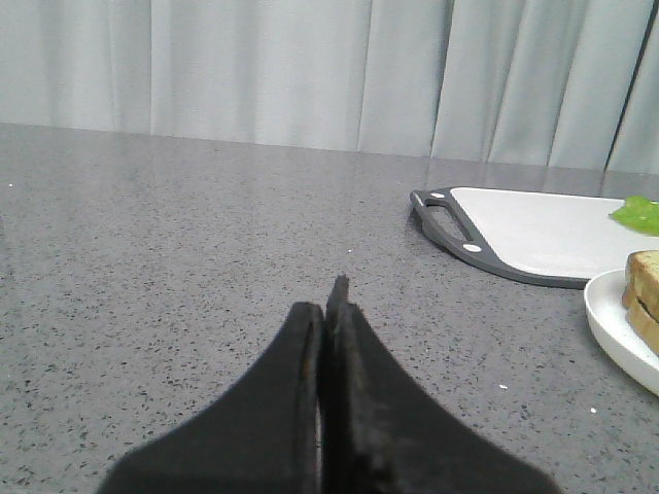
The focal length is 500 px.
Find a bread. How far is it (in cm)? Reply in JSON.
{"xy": [642, 292], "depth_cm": 32.2}
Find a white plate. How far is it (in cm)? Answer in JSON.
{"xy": [634, 357], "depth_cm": 27.0}
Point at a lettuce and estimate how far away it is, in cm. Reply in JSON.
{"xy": [639, 213], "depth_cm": 53.7}
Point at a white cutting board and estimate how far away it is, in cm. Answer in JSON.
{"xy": [543, 234], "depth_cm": 48.1}
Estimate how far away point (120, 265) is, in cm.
36.4
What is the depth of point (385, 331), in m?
0.31
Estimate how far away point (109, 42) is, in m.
0.71
